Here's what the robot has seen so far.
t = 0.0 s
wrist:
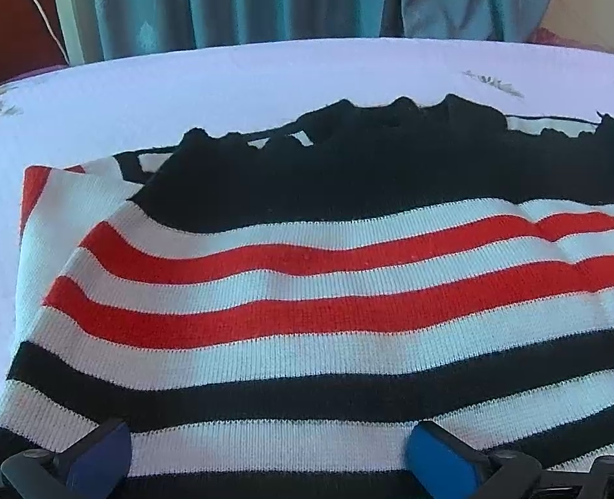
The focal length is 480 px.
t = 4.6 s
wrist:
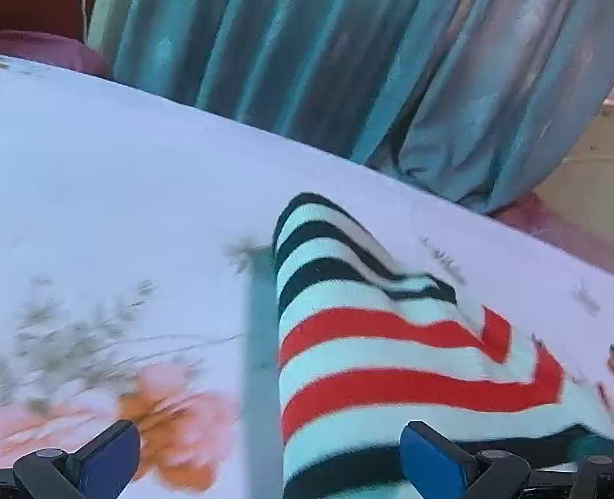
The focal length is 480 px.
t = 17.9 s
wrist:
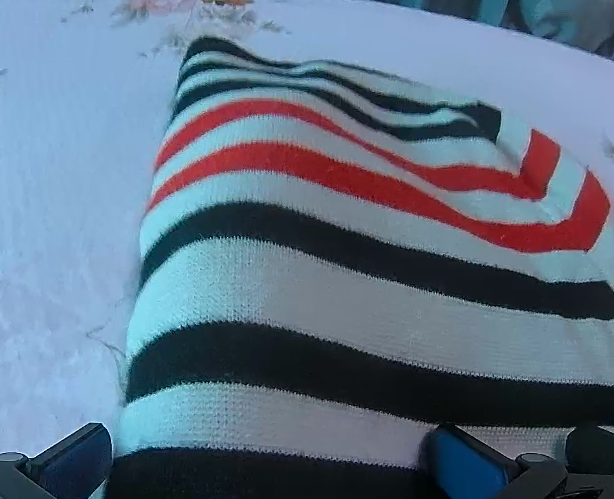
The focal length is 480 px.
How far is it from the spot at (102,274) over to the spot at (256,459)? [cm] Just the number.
14.2
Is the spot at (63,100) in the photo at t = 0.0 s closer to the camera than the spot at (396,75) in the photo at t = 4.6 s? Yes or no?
Yes
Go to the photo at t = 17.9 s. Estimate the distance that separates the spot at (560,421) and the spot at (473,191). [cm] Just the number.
12.5
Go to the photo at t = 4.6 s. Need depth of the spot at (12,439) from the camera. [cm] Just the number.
16.0
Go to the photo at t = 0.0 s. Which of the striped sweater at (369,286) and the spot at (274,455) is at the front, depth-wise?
spot at (274,455)
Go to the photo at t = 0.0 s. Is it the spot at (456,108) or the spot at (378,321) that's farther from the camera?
spot at (456,108)
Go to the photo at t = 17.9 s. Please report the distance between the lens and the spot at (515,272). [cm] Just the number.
20.4
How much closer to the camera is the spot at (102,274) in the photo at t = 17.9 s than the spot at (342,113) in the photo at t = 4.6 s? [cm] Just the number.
126.4
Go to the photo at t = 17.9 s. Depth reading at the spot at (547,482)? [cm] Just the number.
8.0
